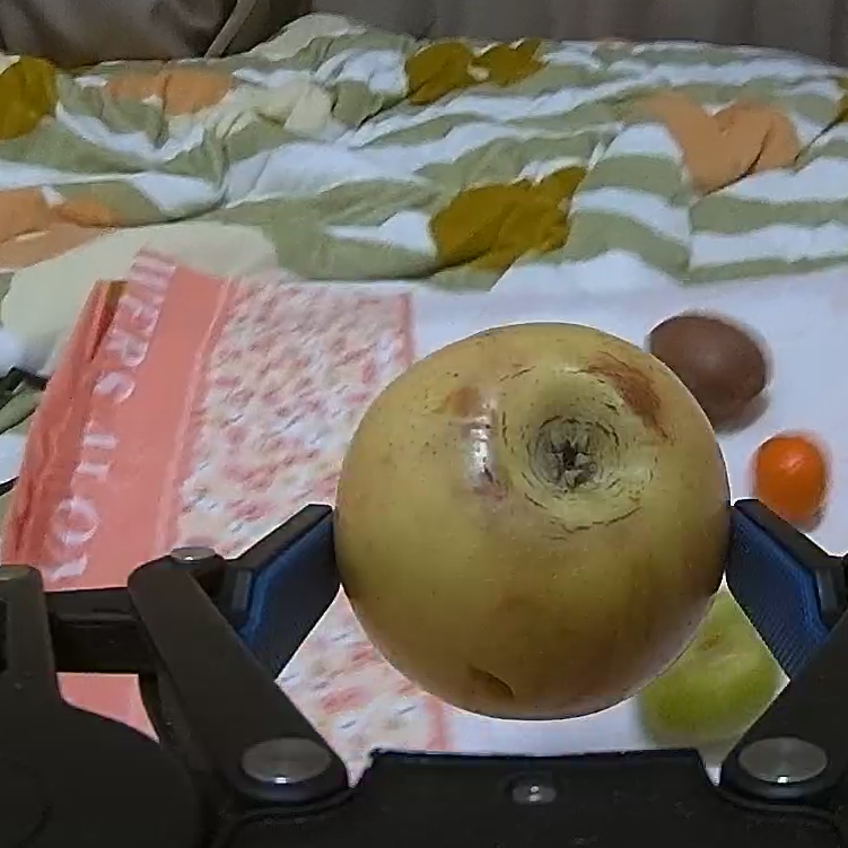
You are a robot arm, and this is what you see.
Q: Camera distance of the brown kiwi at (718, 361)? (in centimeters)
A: 38 cm
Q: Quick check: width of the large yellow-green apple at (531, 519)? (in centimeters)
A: 6 cm
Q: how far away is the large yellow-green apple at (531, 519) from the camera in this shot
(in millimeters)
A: 117 mm
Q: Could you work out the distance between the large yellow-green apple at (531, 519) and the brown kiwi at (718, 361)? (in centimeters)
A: 28 cm
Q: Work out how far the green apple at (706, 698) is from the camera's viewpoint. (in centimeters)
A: 24 cm
